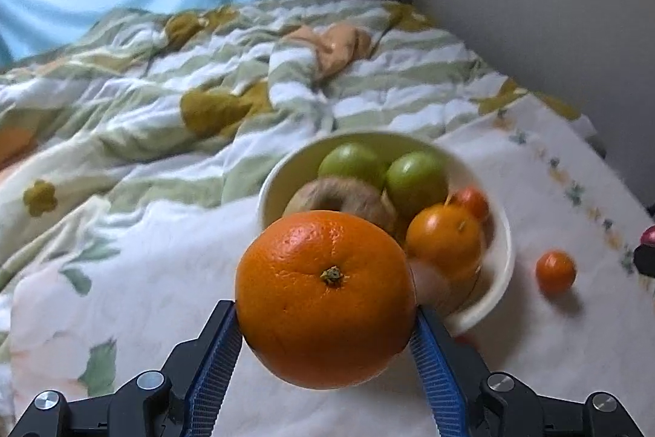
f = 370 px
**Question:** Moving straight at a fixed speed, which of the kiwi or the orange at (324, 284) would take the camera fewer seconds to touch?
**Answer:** the orange

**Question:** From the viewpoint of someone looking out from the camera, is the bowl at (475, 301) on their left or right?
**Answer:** right

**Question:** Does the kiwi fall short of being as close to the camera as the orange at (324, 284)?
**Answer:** yes

